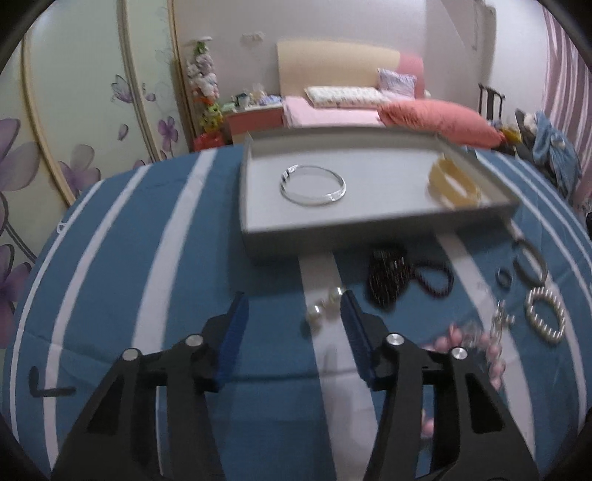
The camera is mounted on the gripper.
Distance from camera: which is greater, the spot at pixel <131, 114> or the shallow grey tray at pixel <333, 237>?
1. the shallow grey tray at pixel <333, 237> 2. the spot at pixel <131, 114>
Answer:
2.
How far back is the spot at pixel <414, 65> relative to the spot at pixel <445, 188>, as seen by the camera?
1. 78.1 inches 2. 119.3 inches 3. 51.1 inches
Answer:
3.
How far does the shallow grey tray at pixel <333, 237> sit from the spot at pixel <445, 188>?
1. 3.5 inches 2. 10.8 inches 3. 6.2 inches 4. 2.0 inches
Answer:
3.
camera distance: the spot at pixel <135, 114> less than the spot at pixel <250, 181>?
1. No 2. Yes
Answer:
1.
